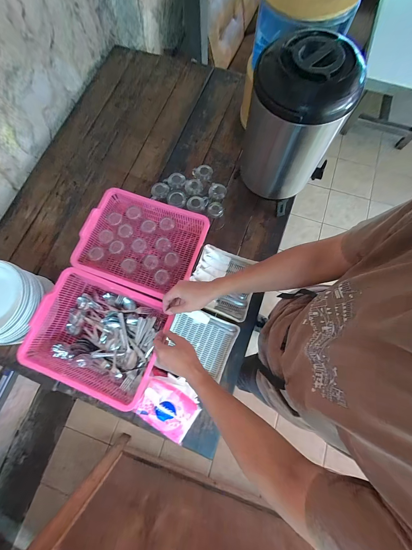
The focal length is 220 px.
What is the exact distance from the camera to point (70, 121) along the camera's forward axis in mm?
1013

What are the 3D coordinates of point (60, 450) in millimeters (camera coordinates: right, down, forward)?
(-822, 995, 1230)

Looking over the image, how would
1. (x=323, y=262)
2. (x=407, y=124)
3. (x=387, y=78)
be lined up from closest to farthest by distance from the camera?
(x=323, y=262)
(x=387, y=78)
(x=407, y=124)

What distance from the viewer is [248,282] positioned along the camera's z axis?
0.499 m

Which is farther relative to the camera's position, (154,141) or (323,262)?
(154,141)

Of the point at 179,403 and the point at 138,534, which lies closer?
the point at 179,403

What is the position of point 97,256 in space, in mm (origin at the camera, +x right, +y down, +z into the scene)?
(-356, -62, 712)

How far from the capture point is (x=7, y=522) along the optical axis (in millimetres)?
1166

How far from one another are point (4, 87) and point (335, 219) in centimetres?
187.4

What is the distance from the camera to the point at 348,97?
1.533 ft

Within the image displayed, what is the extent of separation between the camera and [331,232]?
1577mm

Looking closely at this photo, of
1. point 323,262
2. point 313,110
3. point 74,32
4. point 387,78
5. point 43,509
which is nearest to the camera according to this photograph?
point 323,262

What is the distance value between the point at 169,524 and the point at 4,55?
1.757 metres

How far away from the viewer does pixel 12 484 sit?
1224 mm

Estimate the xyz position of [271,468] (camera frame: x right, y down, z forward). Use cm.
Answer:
(9.6, 28.3, 31.8)

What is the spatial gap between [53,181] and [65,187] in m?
0.050

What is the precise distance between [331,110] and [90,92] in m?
1.125

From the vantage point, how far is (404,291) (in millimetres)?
223

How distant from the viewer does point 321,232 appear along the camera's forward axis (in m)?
1.581

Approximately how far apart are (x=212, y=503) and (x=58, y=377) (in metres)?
0.932

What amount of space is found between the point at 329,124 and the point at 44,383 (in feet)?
3.594

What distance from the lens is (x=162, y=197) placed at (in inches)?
30.63

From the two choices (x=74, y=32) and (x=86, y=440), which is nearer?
(x=74, y=32)
